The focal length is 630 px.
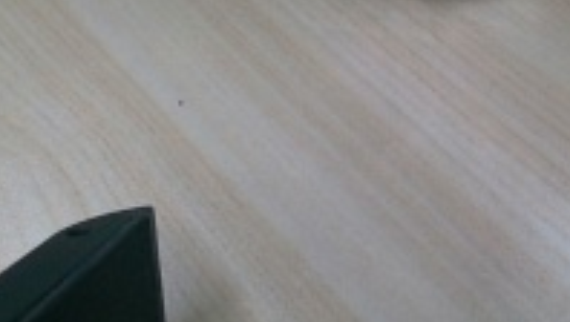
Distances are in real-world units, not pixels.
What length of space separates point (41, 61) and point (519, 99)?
9.3 centimetres

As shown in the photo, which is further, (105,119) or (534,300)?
(105,119)

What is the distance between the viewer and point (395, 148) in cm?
11.1

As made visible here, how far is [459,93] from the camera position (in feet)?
0.377

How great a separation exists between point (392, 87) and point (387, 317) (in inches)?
1.74

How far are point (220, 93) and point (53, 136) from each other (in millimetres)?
31

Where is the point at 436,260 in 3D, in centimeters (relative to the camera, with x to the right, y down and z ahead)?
(2.5, 1.6, 10.0)

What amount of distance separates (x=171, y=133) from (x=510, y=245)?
2.52 inches

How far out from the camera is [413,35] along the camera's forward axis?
0.403 feet

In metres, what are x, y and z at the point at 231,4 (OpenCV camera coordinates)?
(-0.010, -0.032, 0.133)

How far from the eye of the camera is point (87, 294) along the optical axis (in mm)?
72

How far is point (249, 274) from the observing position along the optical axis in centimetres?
10.4

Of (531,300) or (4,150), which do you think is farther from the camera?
(4,150)

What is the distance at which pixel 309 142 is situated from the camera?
114mm

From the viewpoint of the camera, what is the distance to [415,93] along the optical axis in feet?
0.382

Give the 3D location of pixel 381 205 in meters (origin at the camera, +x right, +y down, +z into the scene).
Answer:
(0.017, 0.008, 0.106)

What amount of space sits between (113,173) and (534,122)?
0.076 metres

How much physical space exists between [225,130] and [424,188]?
0.038 meters

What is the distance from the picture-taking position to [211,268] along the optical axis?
10.6 centimetres

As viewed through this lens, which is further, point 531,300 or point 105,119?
point 105,119

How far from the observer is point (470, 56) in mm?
119
